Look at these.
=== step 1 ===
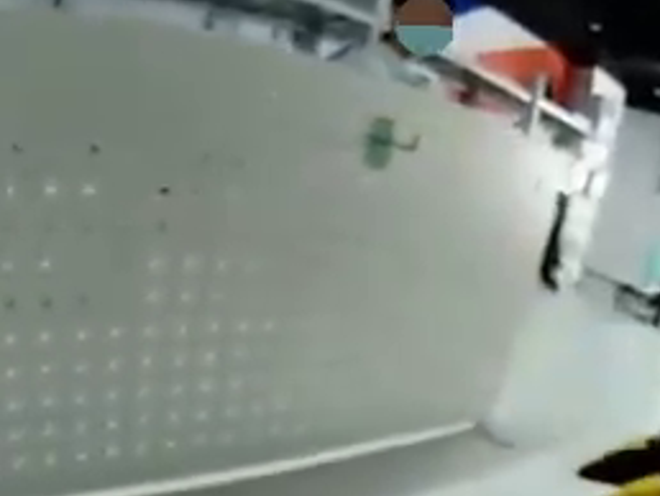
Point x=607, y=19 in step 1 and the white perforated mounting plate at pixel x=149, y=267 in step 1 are 441.2 cm apart.
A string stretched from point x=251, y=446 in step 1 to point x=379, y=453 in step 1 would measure 16.3 cm.
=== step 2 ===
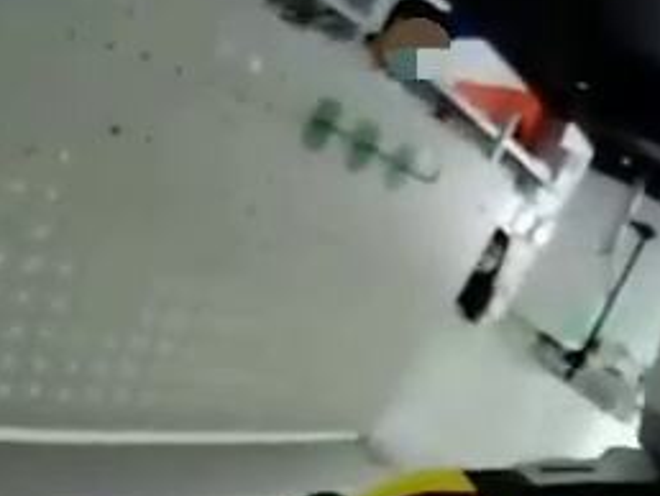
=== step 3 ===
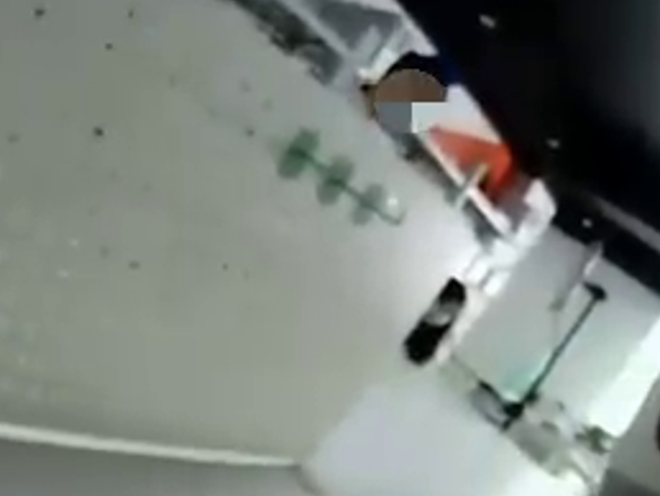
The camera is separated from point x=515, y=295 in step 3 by 513.6 cm.
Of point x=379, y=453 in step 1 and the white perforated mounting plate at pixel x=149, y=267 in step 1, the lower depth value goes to the white perforated mounting plate at pixel x=149, y=267 in step 1.
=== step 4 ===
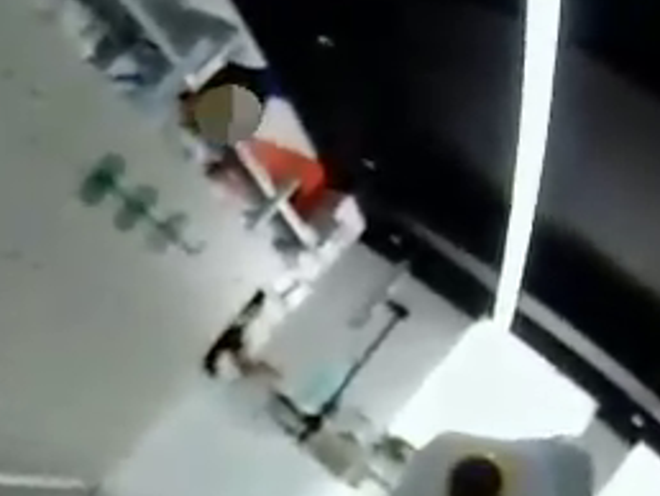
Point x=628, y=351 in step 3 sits 470.2 cm from the camera.
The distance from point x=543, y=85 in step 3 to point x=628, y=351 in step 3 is 277.2 cm.
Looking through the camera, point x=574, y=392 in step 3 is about 469.4 cm away.
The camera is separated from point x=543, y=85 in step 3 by 353.0 cm.
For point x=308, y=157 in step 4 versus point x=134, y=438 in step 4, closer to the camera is point x=134, y=438 in step 4.
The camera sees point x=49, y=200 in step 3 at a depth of 33.0 cm.
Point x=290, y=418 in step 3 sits 60.3 cm from the camera.
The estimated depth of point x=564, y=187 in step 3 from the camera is 476.2 cm.
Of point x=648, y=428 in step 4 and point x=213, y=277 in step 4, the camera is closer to point x=213, y=277 in step 4.
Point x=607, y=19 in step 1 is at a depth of 362.0 cm.
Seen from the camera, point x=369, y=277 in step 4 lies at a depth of 560.3 cm.
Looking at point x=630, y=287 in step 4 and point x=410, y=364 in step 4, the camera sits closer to point x=630, y=287 in step 4.
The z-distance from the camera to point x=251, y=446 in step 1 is 46.5 cm.
